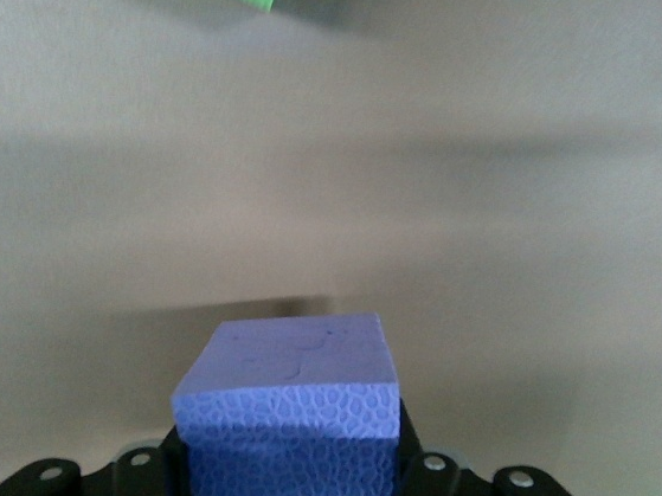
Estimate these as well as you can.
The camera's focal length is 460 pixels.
Query: Find the distance between the purple block at (290, 424) and the camera.
Result: 4.6 in.
Query: Report the depth difference of the spot at (291, 38) with respect to the spot at (122, 478).
Result: 2.7 in.
Query: What is the distance between the camera and the spot at (502, 425)?
Result: 9.9 in.
Query: What is the range offset of the spot at (642, 494) behind the spot at (381, 425)?
Result: 6.8 in.
